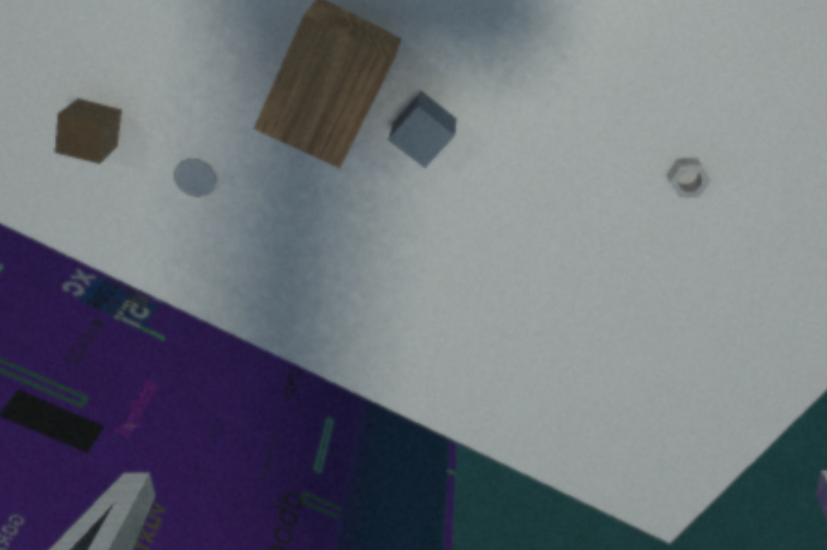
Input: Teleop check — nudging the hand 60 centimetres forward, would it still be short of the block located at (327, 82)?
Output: no
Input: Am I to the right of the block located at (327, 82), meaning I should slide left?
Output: yes
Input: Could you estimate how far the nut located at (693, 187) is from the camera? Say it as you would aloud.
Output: forty-four centimetres
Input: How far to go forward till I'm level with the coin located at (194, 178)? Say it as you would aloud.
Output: thirty-two centimetres
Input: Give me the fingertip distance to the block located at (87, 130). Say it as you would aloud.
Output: thirty-seven centimetres
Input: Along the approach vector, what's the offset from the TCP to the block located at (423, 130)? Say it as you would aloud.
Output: thirty centimetres
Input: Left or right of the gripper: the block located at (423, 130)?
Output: left
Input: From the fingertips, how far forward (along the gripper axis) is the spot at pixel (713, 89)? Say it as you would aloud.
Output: thirty-two centimetres
